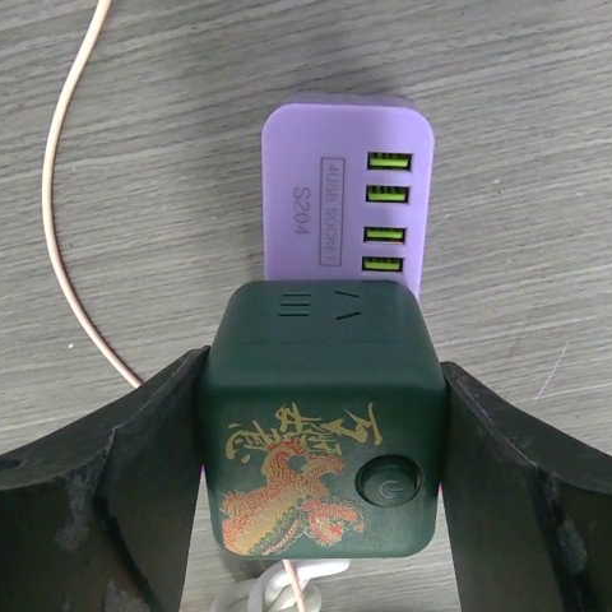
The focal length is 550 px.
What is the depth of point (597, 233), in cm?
19.6
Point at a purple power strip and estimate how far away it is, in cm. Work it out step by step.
Pixel: (346, 191)
Opposite edges: (263, 187), (429, 200)
Apparent span = √((429 − 263)² + (200 − 187)²) = 167 px
Real span ≈ 4.7 cm
Distance from the camera = focal length × real span ÷ apparent span = 550 × 4.7 ÷ 167 = 15.5 cm
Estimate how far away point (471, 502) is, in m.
0.108
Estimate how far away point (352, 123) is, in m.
0.150
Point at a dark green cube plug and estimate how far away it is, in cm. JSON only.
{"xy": [323, 383], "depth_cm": 11.9}
